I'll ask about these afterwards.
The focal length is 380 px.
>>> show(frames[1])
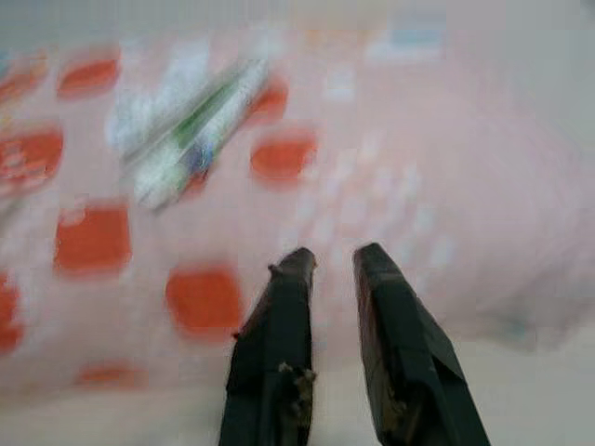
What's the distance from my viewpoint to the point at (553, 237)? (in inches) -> 10.4 inches from the camera.
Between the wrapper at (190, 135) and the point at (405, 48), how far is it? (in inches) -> roughly 9.7 inches
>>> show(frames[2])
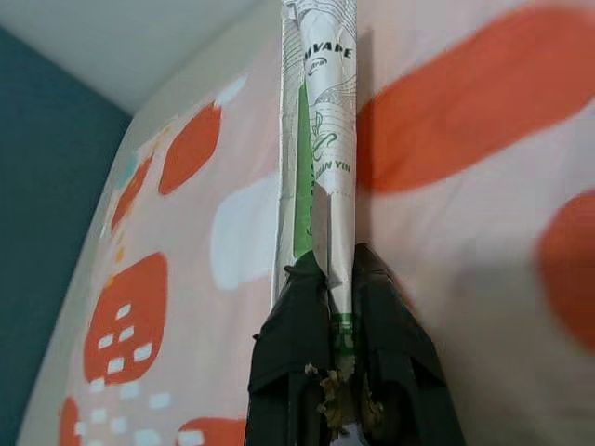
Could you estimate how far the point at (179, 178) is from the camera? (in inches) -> Roughly 8.3 inches from the viewpoint.
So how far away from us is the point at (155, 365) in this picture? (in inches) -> 6.0 inches from the camera.
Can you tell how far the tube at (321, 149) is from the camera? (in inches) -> I'd estimate 3.9 inches.
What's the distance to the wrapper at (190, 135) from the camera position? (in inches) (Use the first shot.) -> That's 11.5 inches.
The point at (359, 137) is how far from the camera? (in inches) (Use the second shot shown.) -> About 4.9 inches.
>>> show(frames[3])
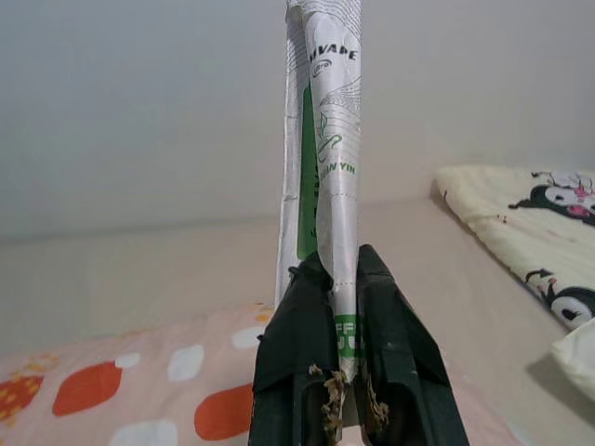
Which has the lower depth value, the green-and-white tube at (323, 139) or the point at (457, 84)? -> Closer: the green-and-white tube at (323, 139)
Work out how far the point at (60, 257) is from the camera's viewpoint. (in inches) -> It's 34.2 inches away.
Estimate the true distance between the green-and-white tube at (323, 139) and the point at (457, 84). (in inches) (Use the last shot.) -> Around 36.0 inches, point to point.
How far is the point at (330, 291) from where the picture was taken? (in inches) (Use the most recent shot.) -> Depth: 3.1 inches.
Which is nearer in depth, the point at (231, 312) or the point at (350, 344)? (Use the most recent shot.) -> The point at (350, 344).
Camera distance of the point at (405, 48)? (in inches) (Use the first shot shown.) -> 15.4 inches or so.
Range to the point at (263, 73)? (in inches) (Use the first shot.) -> It's 13.9 inches away.
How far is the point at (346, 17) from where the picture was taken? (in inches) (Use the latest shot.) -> The point at (346, 17) sits about 4.7 inches away.
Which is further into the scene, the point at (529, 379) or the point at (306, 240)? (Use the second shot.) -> The point at (306, 240) is the more distant one.
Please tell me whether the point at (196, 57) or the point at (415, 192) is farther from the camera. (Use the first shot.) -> The point at (196, 57) sits farther back.
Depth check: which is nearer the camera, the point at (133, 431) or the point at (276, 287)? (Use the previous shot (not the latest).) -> That would be the point at (276, 287).
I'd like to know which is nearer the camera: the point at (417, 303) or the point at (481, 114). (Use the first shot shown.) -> The point at (417, 303) is closer to the camera.
